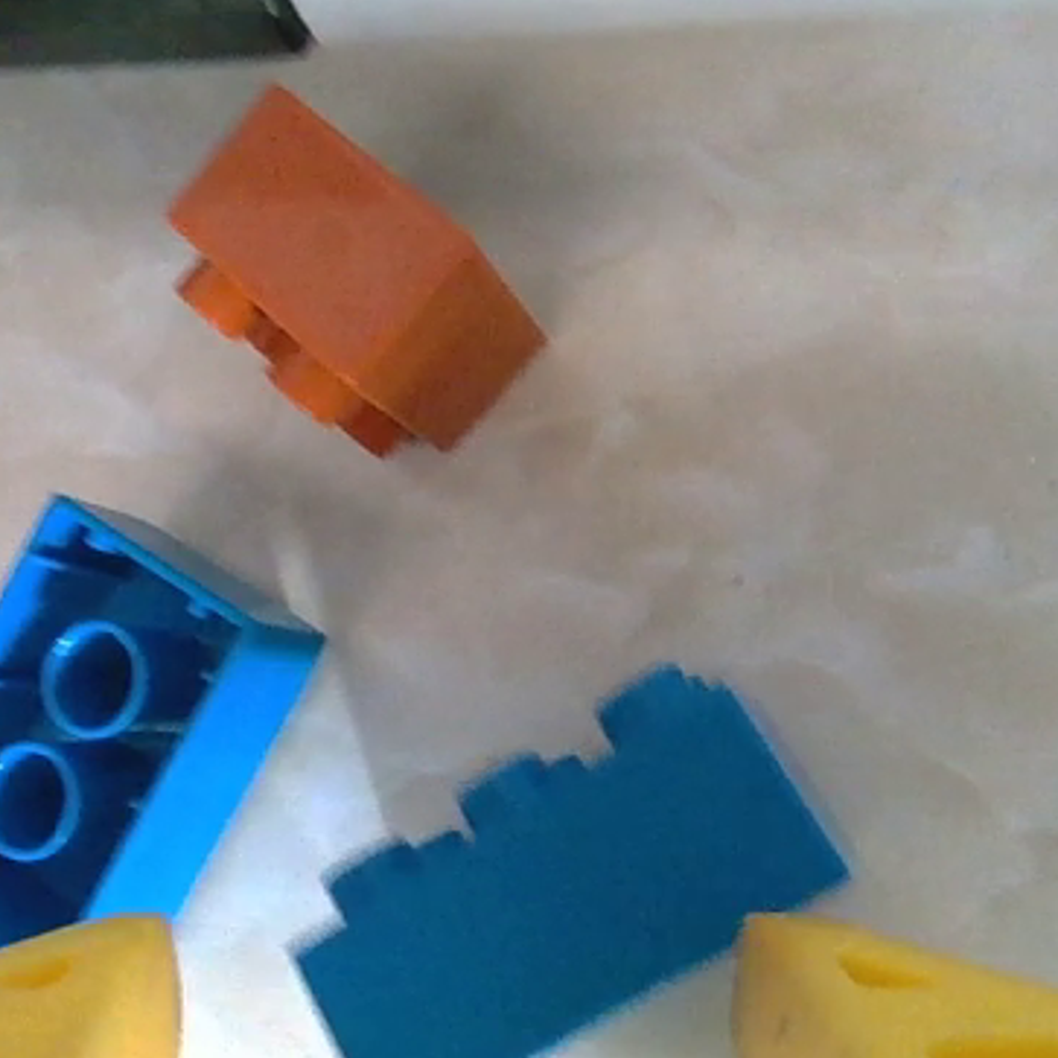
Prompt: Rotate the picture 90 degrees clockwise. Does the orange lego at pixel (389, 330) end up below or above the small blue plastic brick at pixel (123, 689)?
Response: below

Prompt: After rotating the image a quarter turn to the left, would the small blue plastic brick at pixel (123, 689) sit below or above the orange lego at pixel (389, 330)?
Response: below

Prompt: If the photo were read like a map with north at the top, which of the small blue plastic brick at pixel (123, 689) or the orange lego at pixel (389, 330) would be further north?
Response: the orange lego

